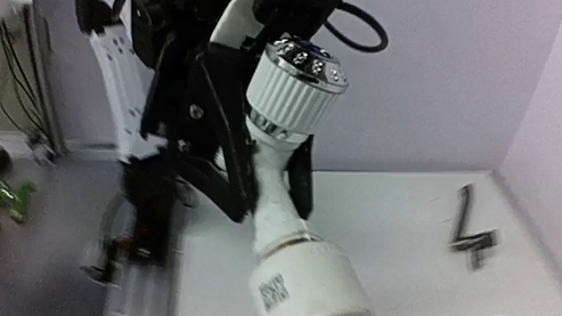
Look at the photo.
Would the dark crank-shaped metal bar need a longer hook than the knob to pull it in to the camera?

Yes

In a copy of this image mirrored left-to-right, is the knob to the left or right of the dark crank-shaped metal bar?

Right

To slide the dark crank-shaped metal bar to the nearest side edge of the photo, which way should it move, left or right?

Right

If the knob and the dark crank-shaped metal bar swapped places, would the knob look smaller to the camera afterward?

Yes

